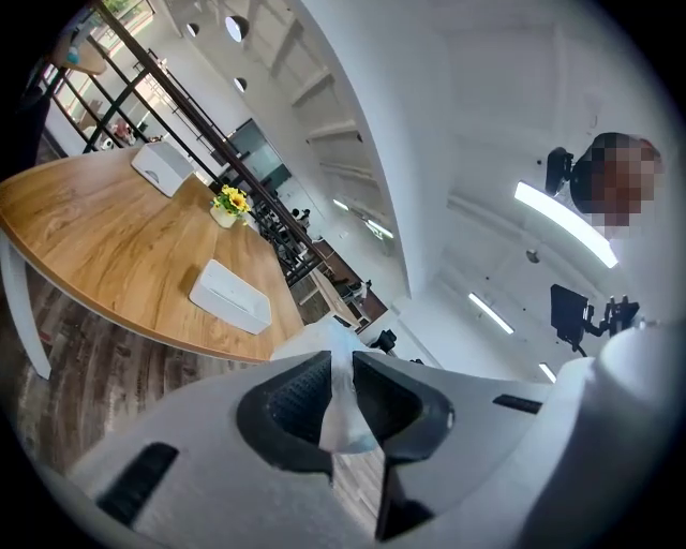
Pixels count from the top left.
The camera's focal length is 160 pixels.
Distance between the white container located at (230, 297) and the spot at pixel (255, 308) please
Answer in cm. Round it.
approximately 9 cm
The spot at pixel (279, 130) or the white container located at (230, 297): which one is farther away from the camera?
the spot at pixel (279, 130)
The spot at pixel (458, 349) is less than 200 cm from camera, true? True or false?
false
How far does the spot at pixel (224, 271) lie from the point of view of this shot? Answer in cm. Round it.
approximately 40 cm
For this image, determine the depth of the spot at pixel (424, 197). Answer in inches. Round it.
approximately 89 in
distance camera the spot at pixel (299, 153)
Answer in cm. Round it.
approximately 513 cm
